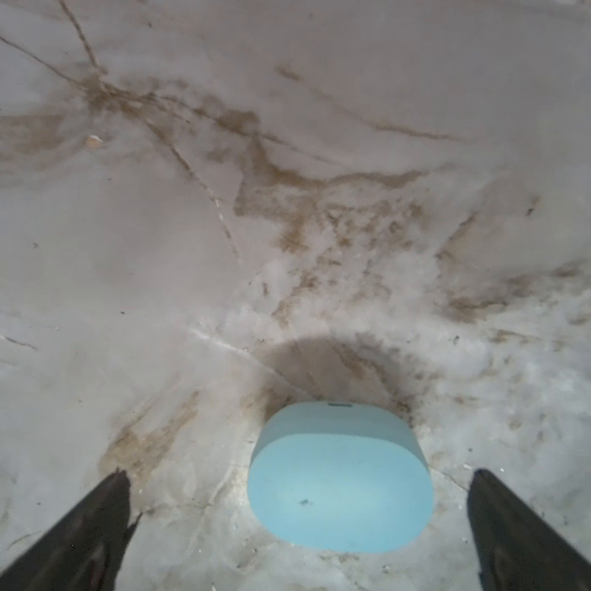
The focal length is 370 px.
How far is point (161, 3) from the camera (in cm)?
11.4
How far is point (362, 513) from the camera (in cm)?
11.9
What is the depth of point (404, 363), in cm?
13.2
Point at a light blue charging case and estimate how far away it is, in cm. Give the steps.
Position in the image: (338, 470)
Edges: (249, 471), (431, 482)
Span in pixels = √((431 − 249)² + (482 − 471)²) = 182 px
True span ≈ 5.8 cm
Depth = focal length × true span / span in pixels = 370 × 5.8 / 182 = 11.8 cm
